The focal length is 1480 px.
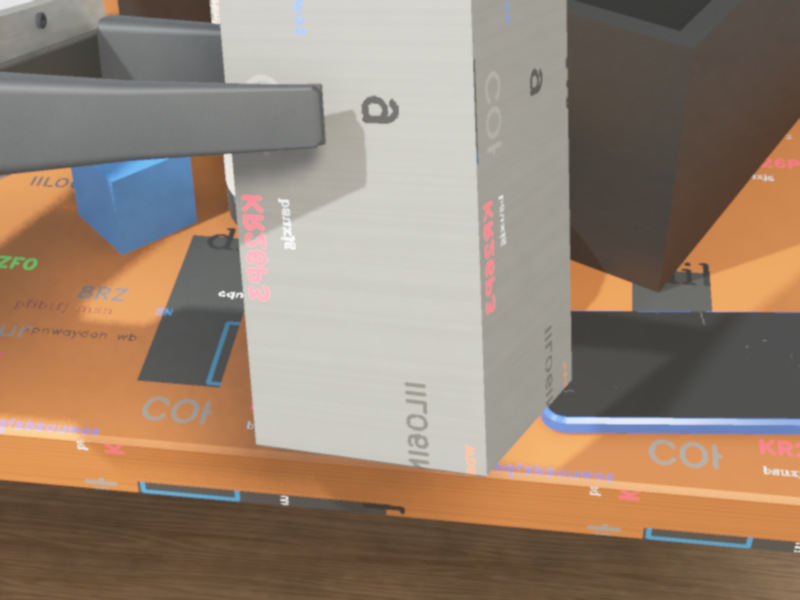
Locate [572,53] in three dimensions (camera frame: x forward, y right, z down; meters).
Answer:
(0.598, 0.070, -0.100)

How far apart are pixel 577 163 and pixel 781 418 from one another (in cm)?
13.9

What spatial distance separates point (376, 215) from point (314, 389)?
55 millimetres

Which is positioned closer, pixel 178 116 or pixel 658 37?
pixel 178 116

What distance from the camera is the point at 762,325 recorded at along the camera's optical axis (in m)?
0.61

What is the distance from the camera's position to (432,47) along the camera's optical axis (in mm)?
357

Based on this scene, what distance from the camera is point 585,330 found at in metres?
0.61

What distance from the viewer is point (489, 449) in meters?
0.39

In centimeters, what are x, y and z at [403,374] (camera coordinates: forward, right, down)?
(38.9, 0.1, 2.0)

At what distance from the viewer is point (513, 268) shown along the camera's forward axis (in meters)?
0.39

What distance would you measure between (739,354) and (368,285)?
10.19 inches

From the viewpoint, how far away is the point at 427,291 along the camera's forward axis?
378mm

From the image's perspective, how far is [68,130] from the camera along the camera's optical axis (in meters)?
0.37

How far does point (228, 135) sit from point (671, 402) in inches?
10.64

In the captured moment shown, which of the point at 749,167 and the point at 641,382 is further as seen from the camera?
the point at 749,167

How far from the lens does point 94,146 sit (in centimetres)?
36.7

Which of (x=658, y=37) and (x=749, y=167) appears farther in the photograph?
(x=749, y=167)
